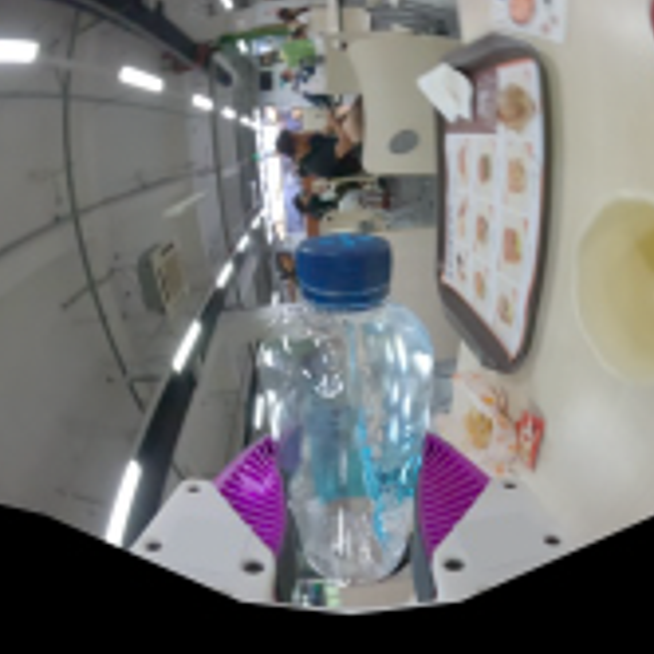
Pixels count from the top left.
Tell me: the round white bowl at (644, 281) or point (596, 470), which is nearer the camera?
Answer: The round white bowl at (644, 281)
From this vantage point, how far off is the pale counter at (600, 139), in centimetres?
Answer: 18 centimeters
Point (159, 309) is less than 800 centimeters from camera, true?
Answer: Yes
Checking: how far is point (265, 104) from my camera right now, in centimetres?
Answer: 633 centimeters
